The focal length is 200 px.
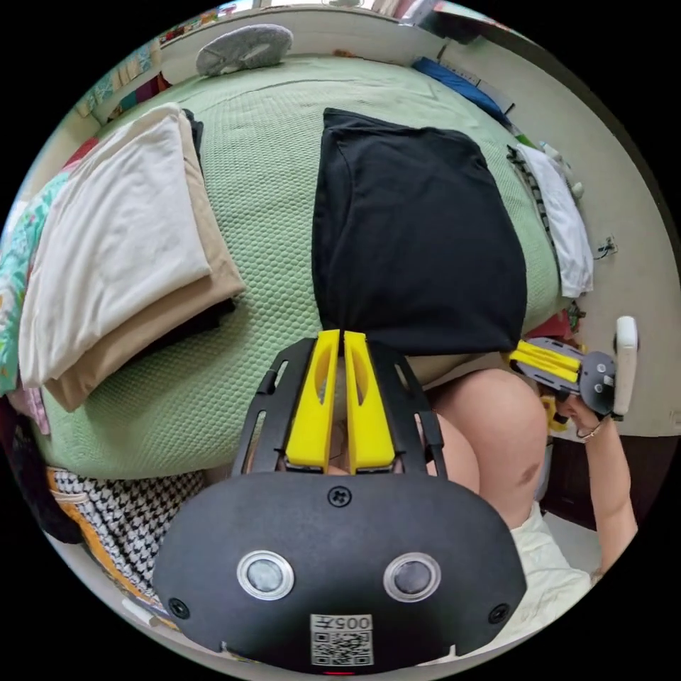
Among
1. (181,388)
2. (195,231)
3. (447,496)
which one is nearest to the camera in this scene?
(447,496)

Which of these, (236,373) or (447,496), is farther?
(236,373)

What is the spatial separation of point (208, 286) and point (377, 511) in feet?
0.702

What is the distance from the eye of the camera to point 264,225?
21.1cm

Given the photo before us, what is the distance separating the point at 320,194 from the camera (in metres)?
0.221

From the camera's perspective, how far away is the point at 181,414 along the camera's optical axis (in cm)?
18.5

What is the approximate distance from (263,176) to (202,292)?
194 millimetres

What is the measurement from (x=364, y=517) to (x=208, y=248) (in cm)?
23.3

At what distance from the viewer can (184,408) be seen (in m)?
0.186

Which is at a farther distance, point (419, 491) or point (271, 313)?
point (271, 313)

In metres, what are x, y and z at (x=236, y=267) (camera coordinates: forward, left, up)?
(0.184, 0.115, 0.080)

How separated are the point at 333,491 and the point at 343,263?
214 mm

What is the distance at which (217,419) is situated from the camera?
20.0cm

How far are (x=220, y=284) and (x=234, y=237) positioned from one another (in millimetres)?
82

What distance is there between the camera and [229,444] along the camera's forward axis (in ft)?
0.700

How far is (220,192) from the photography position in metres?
0.195

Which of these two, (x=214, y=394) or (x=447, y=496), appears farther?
(x=214, y=394)

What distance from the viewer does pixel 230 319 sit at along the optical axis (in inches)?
8.19

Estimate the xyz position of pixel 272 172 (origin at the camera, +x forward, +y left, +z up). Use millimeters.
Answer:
(211, 105, 248)

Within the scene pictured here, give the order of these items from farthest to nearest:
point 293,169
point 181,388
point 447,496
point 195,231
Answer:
point 293,169 > point 181,388 > point 195,231 > point 447,496

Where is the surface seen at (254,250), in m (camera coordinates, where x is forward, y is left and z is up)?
(0.209, 0.108, 0.111)

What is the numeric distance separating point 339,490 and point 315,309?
0.197 meters

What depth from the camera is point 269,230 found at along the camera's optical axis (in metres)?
0.212
